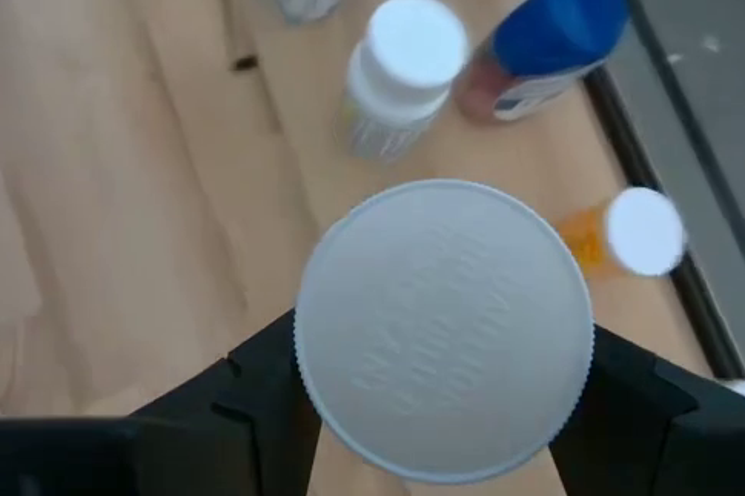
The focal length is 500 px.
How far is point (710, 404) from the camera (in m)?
0.060
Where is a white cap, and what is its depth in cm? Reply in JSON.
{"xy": [341, 407], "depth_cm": 7.2}
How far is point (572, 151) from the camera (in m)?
0.324
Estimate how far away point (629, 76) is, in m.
1.572
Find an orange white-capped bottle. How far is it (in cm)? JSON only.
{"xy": [444, 329], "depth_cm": 7.4}
